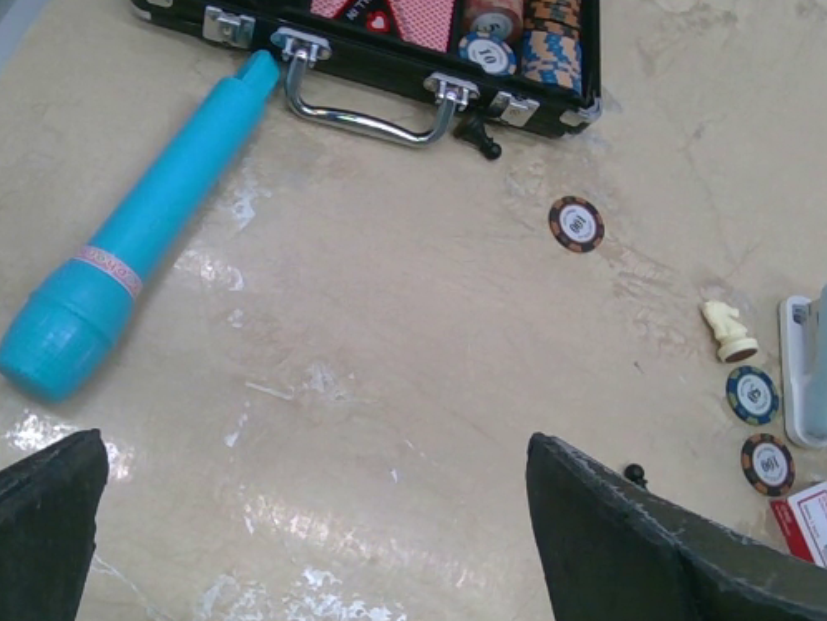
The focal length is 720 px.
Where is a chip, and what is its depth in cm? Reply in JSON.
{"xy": [766, 460], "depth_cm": 45.2}
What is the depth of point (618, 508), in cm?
10.0
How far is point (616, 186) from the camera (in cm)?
49.0
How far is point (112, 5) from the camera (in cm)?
42.4
